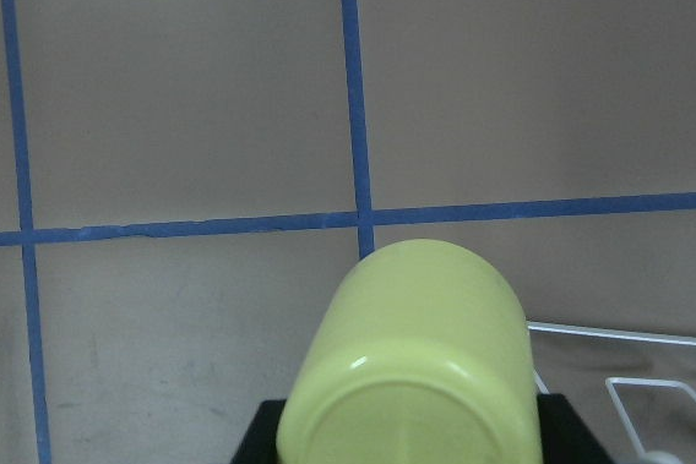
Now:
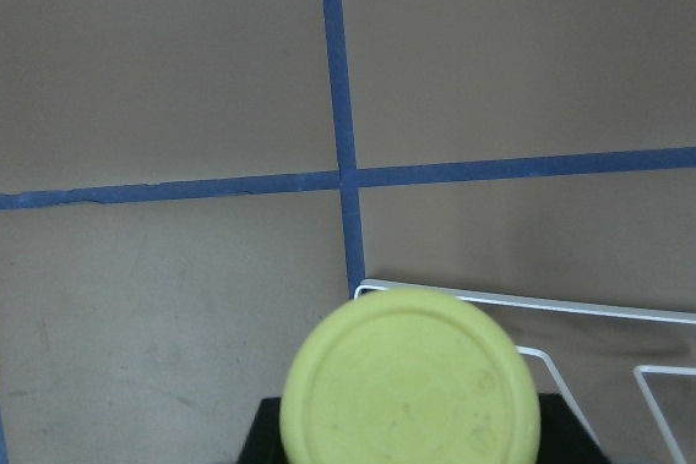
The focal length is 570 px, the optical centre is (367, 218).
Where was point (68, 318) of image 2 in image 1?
[116, 338]
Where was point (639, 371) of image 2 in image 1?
[610, 382]
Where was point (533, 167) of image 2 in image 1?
[518, 209]
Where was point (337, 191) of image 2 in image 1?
[355, 228]
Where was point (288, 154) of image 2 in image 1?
[314, 197]
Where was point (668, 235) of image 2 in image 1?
[630, 267]
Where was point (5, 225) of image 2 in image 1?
[66, 255]
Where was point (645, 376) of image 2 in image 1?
[615, 387]
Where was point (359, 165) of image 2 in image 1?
[374, 207]
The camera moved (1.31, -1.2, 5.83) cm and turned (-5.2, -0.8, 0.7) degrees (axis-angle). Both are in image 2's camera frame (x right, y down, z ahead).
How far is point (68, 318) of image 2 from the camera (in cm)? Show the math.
In image 1: (116, 338)
Lens distortion: small
With the camera's turn undone = (116, 338) rotated by (5.2, 0.8, -0.7) degrees = (130, 287)
Parallax in x = 130 - 68 = 62 px
Pixels from centre = 130 - 367 = -237 px
Depth = (focal length × move right - pixels from centre × move ahead) / parallax = (570 × 1.31 - (-237) × 5.83) / 62 = (746.7 - (-1381.71)) / 62 = 2128.41 / 62 = 34.3 cm
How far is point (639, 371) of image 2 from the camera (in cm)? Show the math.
In image 1: (610, 382)
Lens distortion: small
With the camera's turn undone = (610, 382) rotated by (5.2, 0.8, -0.7) degrees = (616, 325)
Parallax in y = 325 - 371 = -46 px
Pixels from centre = 325 - 218 = 107 px
Depth = (focal length × move down - pixels from centre × move ahead) / parallax = (570 × (-1.2) - 107 × 5.83) / (-46) = (-684 - 623.81) / (-46) = -1307.81 / (-46) = 28.4 cm
